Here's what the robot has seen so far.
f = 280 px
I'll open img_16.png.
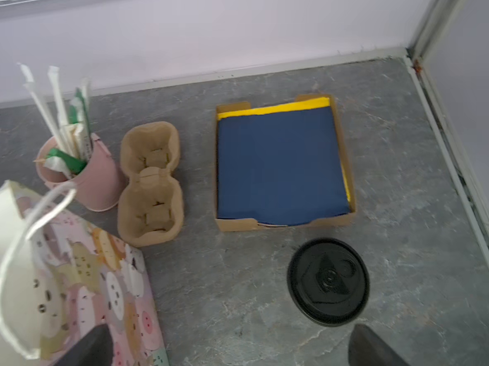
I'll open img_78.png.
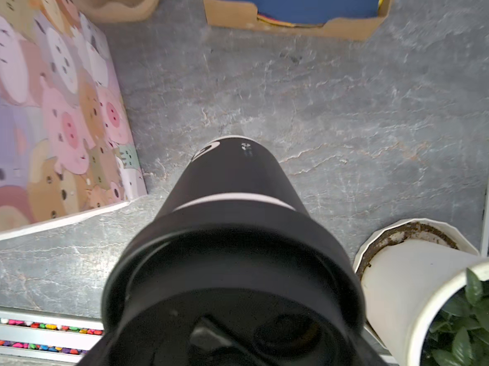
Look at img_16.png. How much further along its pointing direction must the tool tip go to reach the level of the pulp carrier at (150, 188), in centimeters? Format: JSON {"answer_cm": 34.9}
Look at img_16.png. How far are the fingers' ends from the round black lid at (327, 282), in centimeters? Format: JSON {"answer_cm": 23.7}
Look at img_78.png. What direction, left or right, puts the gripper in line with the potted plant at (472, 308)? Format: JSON {"answer": "right"}
